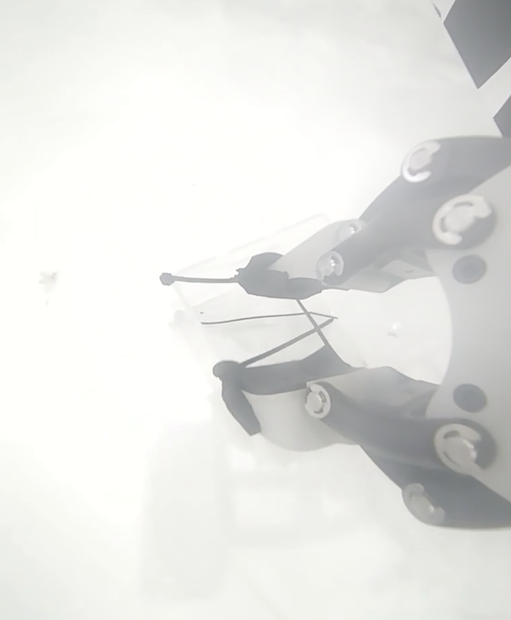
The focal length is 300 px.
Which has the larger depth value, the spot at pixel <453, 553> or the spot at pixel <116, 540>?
The spot at pixel <453, 553>.
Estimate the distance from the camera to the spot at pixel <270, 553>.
About 0.134 meters.
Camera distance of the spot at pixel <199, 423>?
About 0.150 meters.
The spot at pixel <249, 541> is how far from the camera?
About 0.134 meters.
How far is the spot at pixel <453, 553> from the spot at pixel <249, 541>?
About 0.111 meters.
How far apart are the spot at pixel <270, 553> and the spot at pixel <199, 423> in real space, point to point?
About 0.069 meters.
